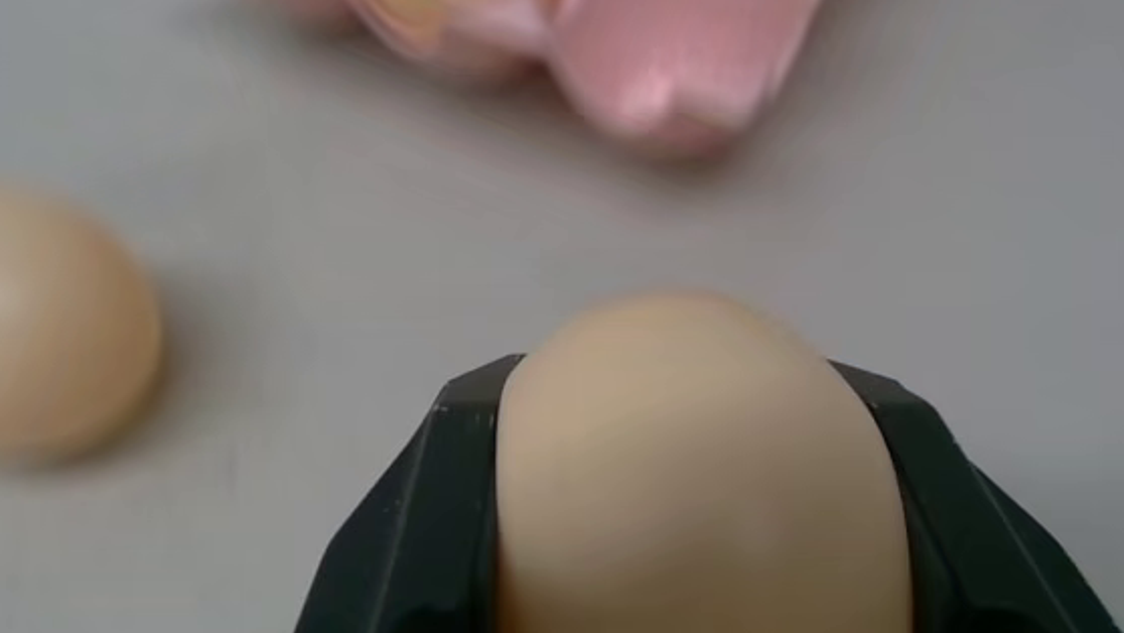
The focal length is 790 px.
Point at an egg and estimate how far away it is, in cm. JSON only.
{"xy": [701, 609], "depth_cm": 6.1}
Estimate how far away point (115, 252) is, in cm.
11.4
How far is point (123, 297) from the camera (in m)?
0.111
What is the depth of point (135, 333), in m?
0.113
